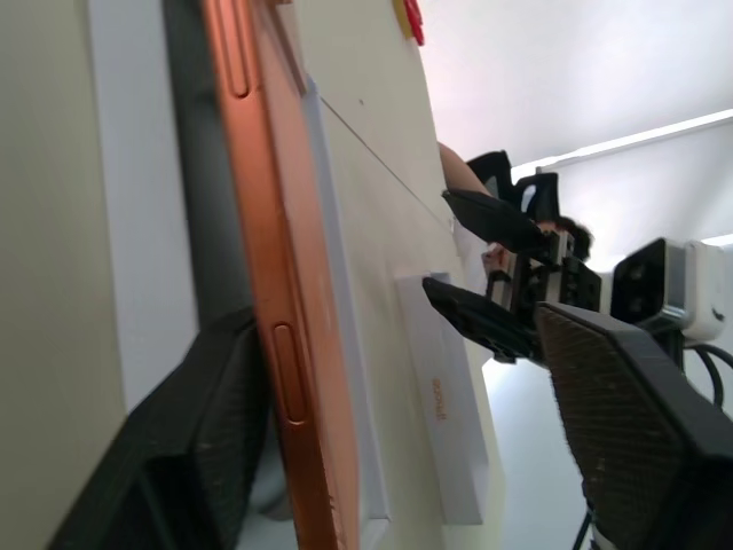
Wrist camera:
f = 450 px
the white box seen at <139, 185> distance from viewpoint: 0.109 m.
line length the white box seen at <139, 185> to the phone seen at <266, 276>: 0.059 m.
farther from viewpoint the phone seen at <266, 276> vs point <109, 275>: Point <109, 275>.
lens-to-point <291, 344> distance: 0.073 m.
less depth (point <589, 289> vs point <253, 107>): Point <253, 107>.
